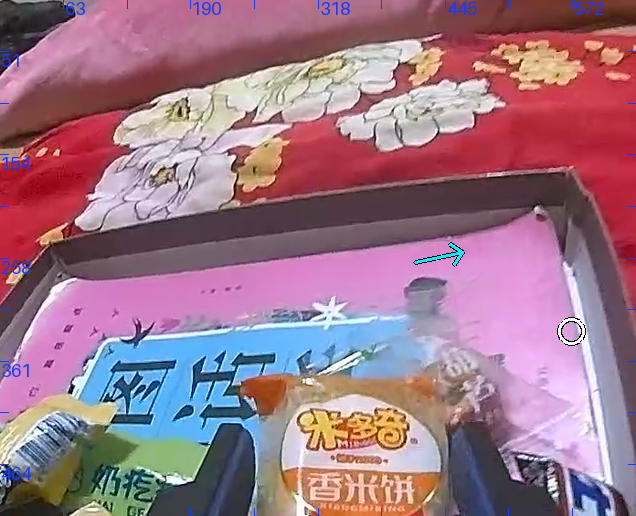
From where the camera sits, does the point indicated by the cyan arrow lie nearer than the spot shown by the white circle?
No
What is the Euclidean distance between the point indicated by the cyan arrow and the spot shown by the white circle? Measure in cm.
6.8 cm
